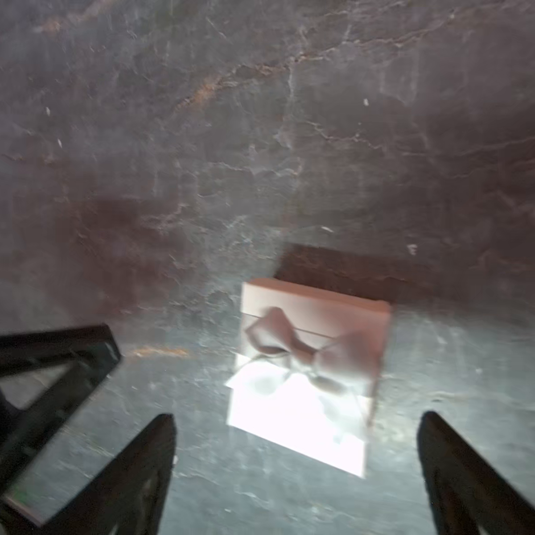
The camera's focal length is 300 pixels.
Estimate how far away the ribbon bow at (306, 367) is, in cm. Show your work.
Physical size ≈ 5.9 cm
Opposite edges: (253, 349), (371, 389)
Size in the image = √((371 − 253)² + (389 − 349)²) = 125 px
Distance from the camera = focal length × physical size ÷ size in the image = 300 × 5.9 ÷ 125 = 14.2 cm
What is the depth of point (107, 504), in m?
0.06
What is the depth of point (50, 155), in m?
0.25
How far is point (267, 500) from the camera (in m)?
0.20
